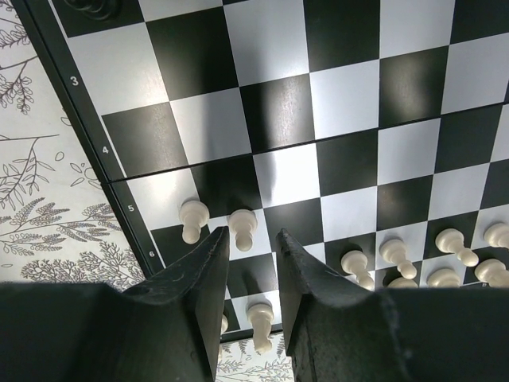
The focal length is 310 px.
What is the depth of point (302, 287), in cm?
7.6
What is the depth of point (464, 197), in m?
0.178
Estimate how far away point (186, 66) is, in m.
0.131
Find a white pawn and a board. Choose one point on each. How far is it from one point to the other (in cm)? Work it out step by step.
White pawn: pixel (242, 229), depth ≈ 16.0 cm
Board: pixel (278, 119), depth ≈ 14.6 cm
Gap across the image ≈ 5.6 cm
Depth gap = 16.0 - 14.6 = 1.4 cm
Distance = sqrt(gap across the image^2 + depth gap^2) = sqrt(5.6^2 + 1.4^2) = 5.8 cm
